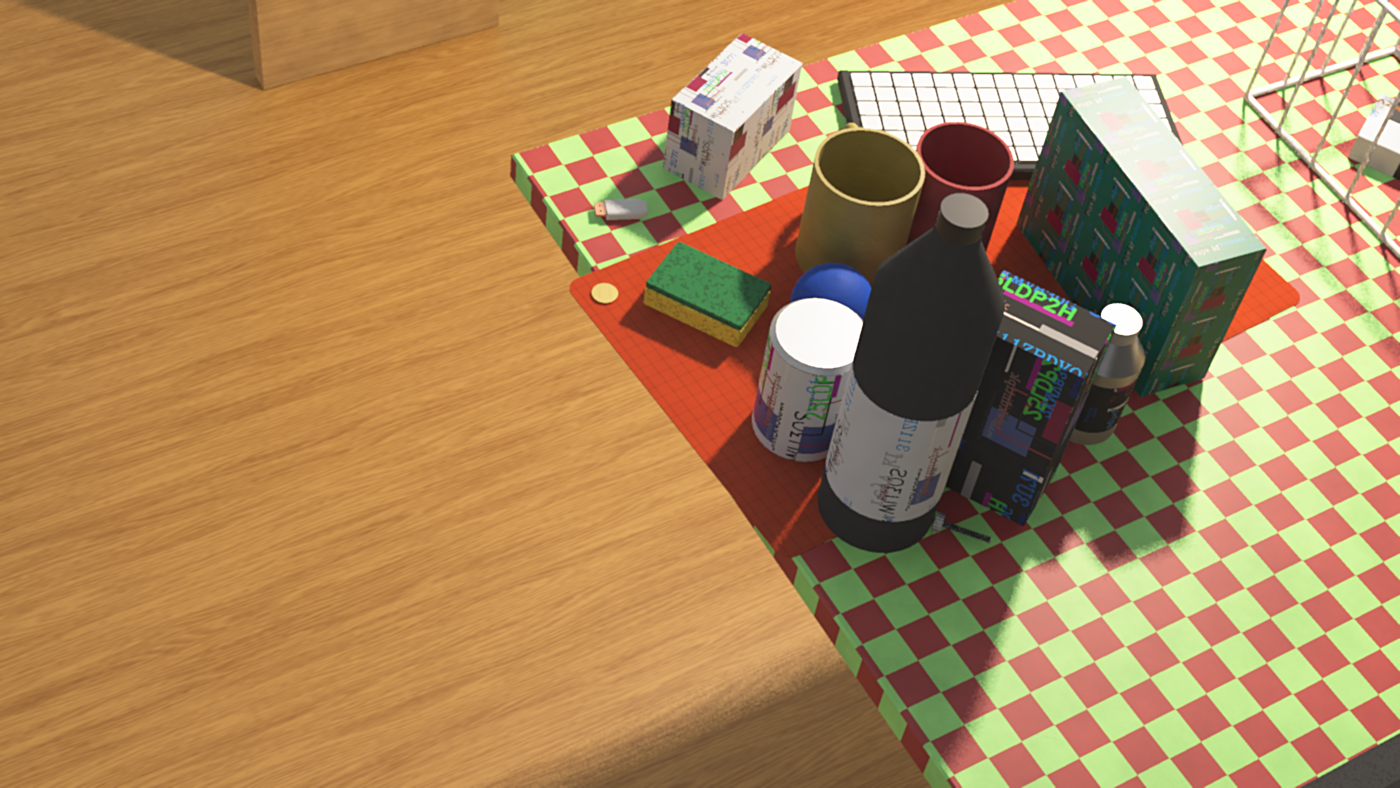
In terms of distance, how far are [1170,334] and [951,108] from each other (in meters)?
0.340

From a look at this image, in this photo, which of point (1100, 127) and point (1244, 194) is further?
point (1244, 194)

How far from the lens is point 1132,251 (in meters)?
1.477

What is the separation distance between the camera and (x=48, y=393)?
8.354ft

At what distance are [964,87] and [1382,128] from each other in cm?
36.0

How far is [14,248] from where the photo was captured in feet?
8.868

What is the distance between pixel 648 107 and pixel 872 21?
460mm

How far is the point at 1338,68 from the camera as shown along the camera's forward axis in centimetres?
180.9

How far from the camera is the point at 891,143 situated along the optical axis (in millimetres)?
1535

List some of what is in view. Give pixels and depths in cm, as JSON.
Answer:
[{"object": "mug", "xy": [851, 220], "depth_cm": 149.3}, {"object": "box", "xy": [1028, 399], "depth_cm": 133.1}]

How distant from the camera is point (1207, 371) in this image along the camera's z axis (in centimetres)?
153.3

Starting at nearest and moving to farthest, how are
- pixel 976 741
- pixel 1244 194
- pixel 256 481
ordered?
pixel 976 741 → pixel 1244 194 → pixel 256 481

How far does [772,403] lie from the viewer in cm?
140.3

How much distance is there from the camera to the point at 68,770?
7.231ft

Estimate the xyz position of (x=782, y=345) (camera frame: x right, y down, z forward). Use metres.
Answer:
(0.059, -0.035, 1.366)

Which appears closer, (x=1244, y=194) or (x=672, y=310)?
(x=672, y=310)

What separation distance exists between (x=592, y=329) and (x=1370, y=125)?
126.6cm

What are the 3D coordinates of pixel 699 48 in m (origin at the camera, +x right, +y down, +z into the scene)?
(-0.001, -0.571, 3.142)
